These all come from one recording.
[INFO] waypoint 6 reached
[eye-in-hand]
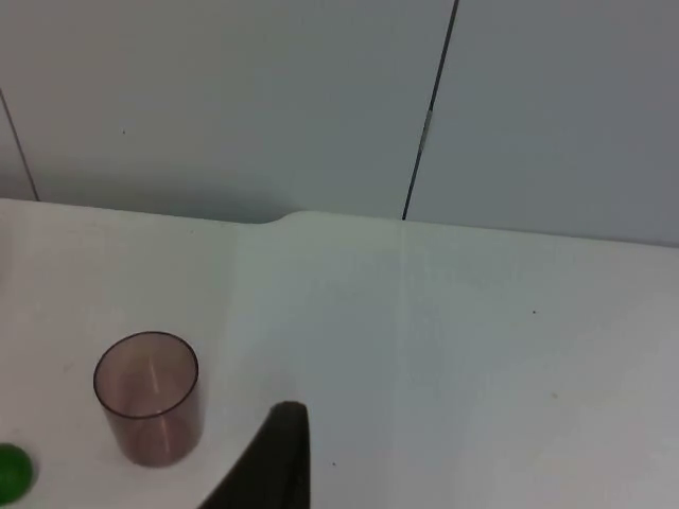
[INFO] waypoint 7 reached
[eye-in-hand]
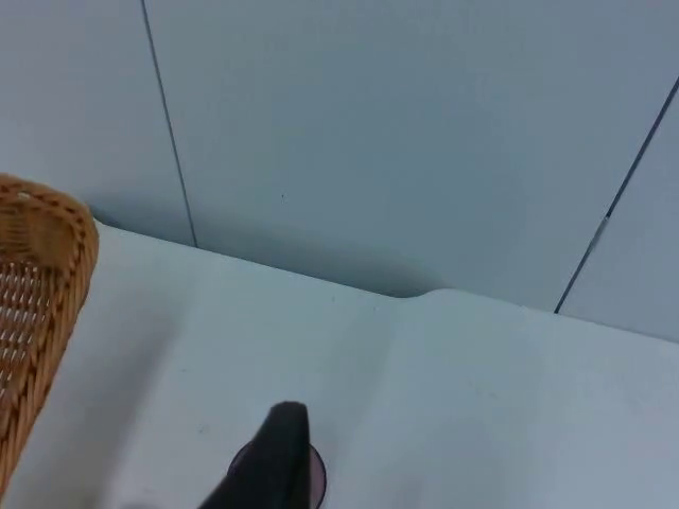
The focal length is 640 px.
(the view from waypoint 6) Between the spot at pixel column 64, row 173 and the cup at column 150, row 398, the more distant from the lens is the spot at pixel column 64, row 173.
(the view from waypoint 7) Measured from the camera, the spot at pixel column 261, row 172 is 0.636 m away.
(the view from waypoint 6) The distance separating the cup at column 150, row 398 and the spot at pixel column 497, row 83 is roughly 0.406 m.
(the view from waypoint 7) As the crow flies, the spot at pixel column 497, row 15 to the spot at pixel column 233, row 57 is 0.215 m.
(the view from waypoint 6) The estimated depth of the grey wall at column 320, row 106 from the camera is 0.615 m.
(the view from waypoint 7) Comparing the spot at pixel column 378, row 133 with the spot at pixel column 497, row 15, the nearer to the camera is the spot at pixel column 497, row 15.
